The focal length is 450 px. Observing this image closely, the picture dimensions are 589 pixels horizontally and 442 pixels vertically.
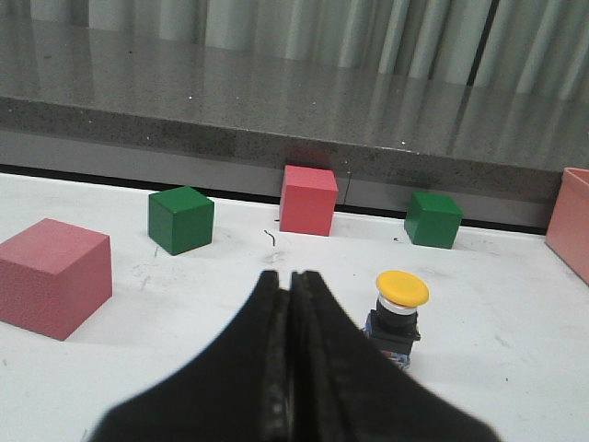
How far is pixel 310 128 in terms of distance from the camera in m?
0.589

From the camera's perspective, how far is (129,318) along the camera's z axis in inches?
14.29

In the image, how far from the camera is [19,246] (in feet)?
1.074

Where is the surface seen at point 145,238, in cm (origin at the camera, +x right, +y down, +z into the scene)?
(-15.5, 4.0, 47.0)

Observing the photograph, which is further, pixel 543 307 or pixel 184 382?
pixel 543 307

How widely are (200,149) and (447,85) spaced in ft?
2.508

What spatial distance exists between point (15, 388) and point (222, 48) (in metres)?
0.960

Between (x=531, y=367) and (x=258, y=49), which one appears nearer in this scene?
(x=531, y=367)

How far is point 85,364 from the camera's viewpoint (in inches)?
12.43

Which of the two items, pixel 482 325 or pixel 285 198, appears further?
pixel 285 198

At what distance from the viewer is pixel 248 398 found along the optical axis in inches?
2.50

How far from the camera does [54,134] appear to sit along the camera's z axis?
54.4 centimetres

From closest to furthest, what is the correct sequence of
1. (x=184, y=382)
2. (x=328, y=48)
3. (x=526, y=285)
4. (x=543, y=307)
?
1. (x=184, y=382)
2. (x=543, y=307)
3. (x=526, y=285)
4. (x=328, y=48)

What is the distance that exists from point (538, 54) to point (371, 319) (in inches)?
42.30

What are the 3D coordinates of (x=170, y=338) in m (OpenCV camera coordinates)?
(-0.096, 0.106, 0.349)

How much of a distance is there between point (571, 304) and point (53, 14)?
3.901ft

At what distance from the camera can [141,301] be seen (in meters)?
0.382

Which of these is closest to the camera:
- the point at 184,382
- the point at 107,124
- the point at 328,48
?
the point at 184,382

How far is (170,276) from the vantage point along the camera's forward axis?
41.9 centimetres

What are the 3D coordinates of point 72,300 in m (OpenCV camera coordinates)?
(-0.162, 0.073, 0.330)

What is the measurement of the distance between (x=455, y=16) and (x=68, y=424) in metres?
1.161

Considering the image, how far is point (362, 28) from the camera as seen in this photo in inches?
44.00

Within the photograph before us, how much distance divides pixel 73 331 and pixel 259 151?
0.294m
